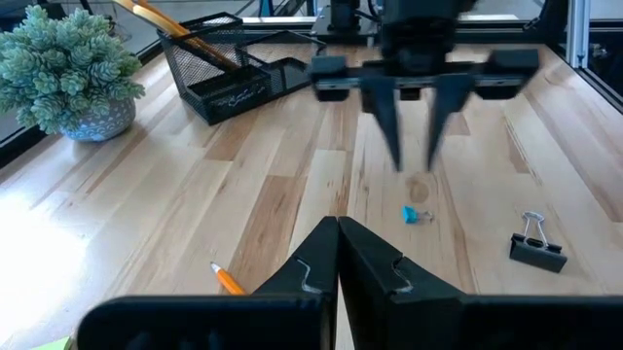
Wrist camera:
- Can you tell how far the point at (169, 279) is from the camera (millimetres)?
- 244 mm
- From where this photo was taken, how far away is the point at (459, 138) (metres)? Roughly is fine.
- 0.36 m
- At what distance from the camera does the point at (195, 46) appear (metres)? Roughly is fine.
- 0.41 m
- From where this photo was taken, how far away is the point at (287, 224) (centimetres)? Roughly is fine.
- 28 cm
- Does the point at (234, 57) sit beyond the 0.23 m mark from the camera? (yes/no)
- yes
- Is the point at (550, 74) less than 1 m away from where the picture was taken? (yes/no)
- yes
